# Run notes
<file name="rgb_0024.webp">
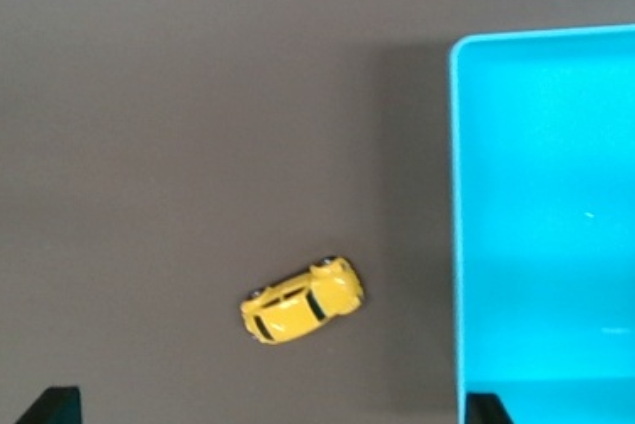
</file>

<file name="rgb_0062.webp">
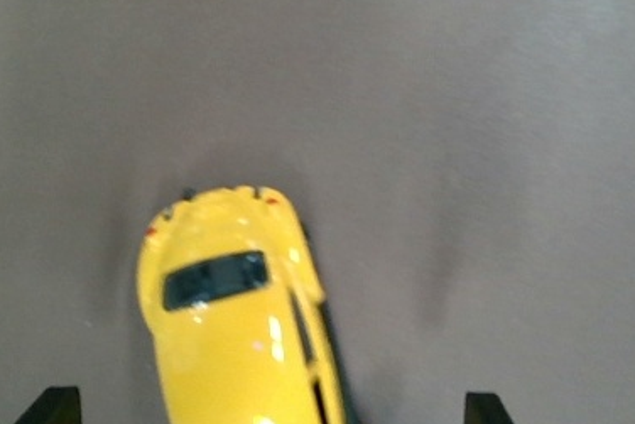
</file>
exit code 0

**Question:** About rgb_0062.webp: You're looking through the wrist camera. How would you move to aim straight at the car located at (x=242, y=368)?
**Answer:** Left: 0.8 cm / up: 1.2 cm.

